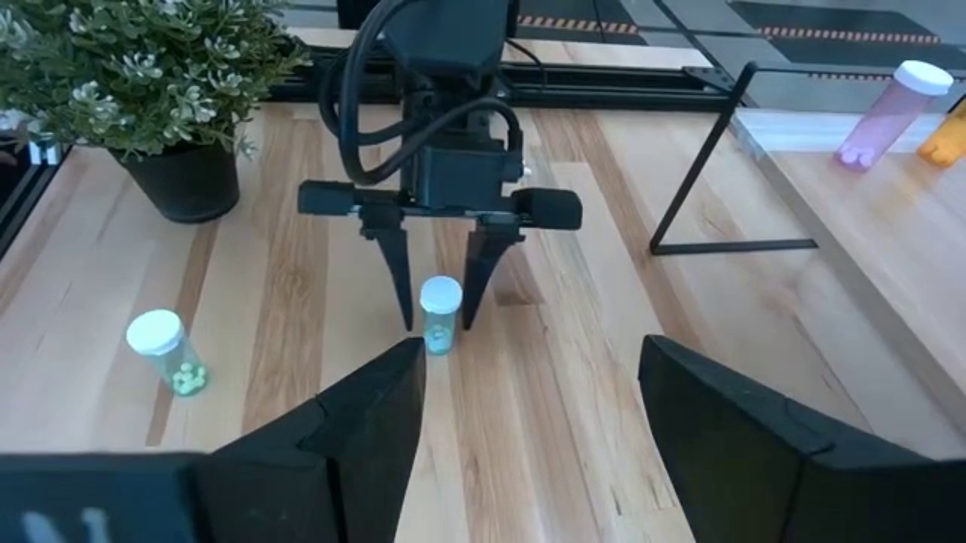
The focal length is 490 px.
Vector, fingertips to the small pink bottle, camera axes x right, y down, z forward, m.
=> [0.228, -0.124, 0.158]
